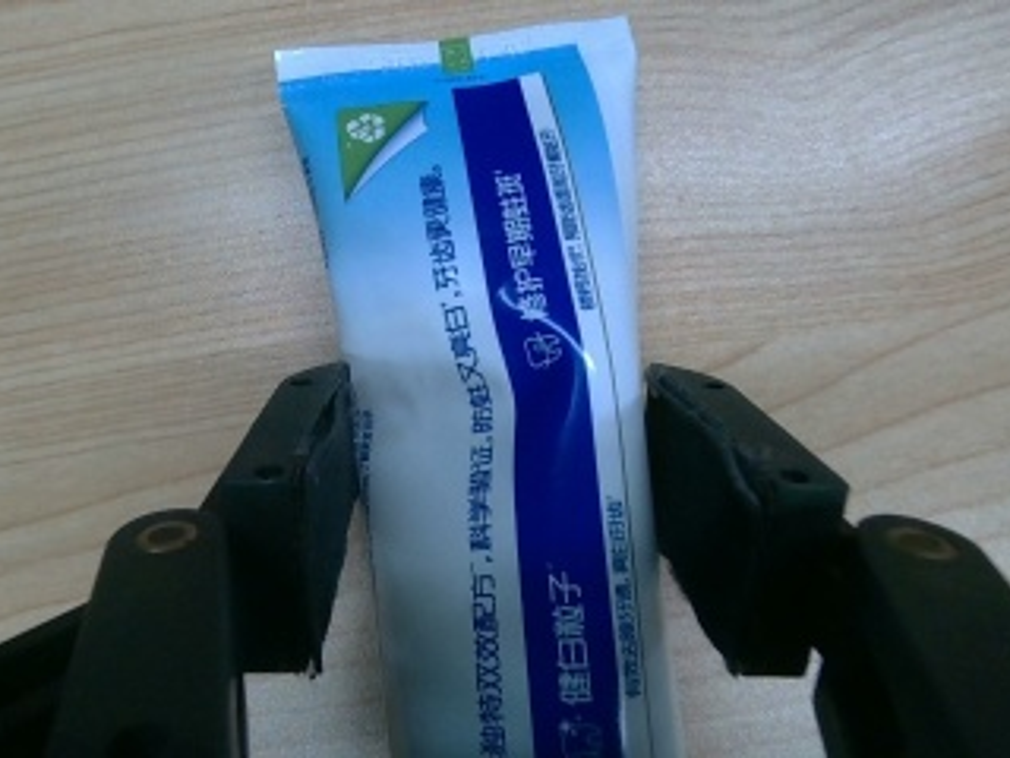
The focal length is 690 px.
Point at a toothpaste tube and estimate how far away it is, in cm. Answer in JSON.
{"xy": [462, 134], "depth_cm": 10.2}
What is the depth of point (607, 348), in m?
0.09
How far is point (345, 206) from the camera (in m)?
0.10
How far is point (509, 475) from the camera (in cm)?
9.0
